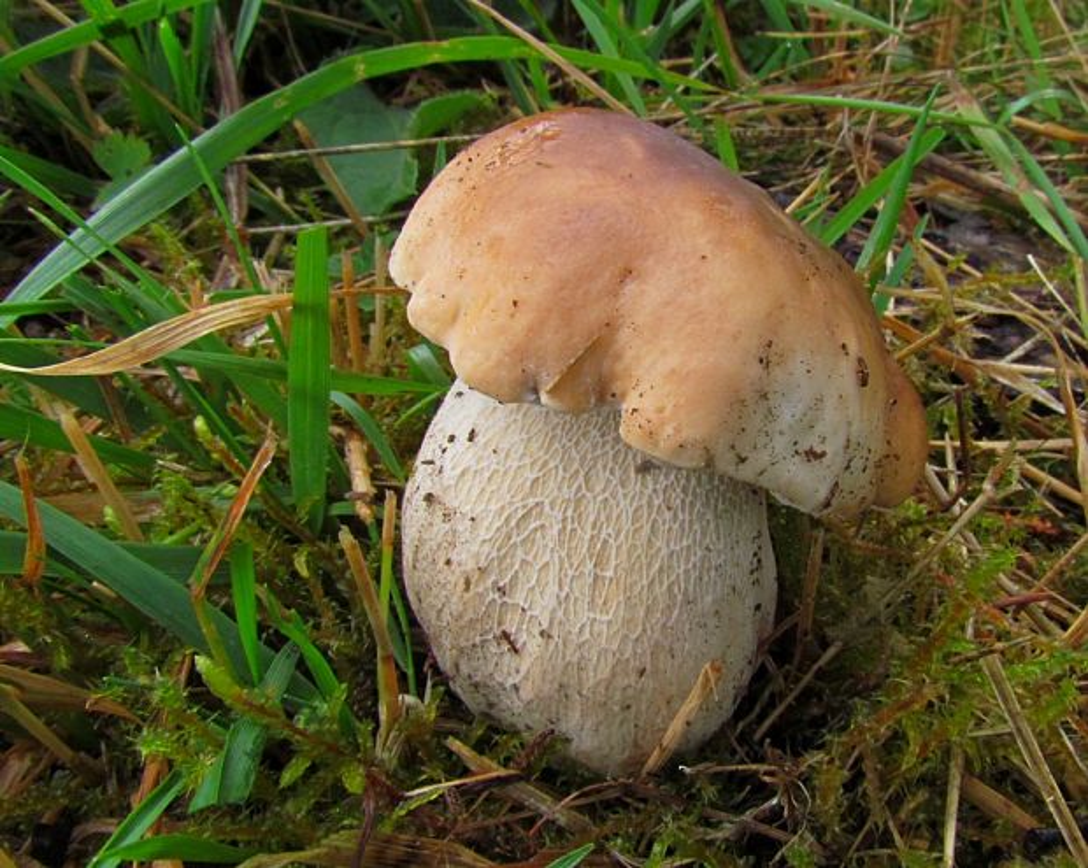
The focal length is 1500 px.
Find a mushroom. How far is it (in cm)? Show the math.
Location: (627, 425)
Edges: (606, 772), (648, 125)
Span in pixels = sqrt((648 - 606)^2 + (772 - 125)^2) = 648 px
Physical span: about 10.3 cm
Distance = focal length * physical span / span in pixels = 1500 * 10.3 / 648 = 23.8 cm
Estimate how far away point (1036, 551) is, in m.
0.32
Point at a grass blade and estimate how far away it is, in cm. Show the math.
Location: (264, 127)
Edges: (0, 321), (690, 79)
Span in pixels = sqrt((690 - 0)^2 + (321 - 79)^2) = 731 px
Physical span: about 14.2 cm
Distance = focal length * physical span / span in pixels = 1500 * 14.2 / 731 = 29.1 cm
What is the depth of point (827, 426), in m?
0.23
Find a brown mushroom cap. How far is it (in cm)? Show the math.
Location: (658, 309)
Edges: (432, 183), (922, 451)
Span in pixels = sqrt((922 - 432)^2 + (451 - 183)^2) = 559 px
Physical span: about 8.4 cm
Distance = focal length * physical span / span in pixels = 1500 * 8.4 / 559 = 22.5 cm
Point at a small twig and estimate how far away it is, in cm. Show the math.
Location: (353, 148)
Edges: (236, 160), (478, 137)
Span in pixels = sqrt((478 - 236)^2 + (160 - 137)^2) = 243 px
Physical span: about 5.6 cm
Distance = focal length * physical span / span in pixels = 1500 * 5.6 / 243 = 34.6 cm
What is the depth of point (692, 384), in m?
0.22
